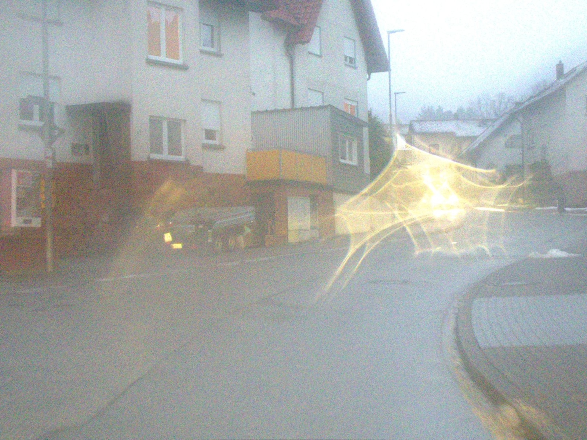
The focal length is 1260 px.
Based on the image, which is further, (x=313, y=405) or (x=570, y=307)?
(x=570, y=307)

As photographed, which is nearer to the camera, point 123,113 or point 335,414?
point 335,414

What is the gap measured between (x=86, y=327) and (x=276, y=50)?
121 ft

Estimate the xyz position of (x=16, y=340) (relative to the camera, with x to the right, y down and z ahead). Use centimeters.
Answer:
(-279, 121, 1264)

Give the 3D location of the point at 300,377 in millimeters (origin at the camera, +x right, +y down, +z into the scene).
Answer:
(59, 1294, 10371)

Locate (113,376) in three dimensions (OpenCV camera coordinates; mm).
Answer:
(-1482, 1276, 10327)

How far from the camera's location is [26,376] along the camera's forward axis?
10.4 meters

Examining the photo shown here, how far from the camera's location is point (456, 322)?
15149 millimetres

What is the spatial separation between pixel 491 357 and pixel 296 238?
2701 centimetres

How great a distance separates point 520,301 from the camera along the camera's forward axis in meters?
15.9

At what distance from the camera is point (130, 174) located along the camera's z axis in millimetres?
32828

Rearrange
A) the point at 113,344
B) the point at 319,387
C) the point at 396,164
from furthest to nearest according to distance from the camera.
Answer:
the point at 396,164 → the point at 113,344 → the point at 319,387

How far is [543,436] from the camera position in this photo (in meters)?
7.57

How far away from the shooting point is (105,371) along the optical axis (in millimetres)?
10478

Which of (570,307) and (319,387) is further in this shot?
(570,307)

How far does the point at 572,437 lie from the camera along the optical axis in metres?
7.42

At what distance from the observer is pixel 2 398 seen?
30.8ft

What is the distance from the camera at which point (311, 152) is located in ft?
133

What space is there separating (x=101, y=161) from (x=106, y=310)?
18.6 meters

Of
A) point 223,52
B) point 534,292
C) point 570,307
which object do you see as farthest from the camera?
point 223,52

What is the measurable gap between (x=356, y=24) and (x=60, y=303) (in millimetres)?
40508

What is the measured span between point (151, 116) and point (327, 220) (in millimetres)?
8792

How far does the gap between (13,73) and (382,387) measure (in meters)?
23.2
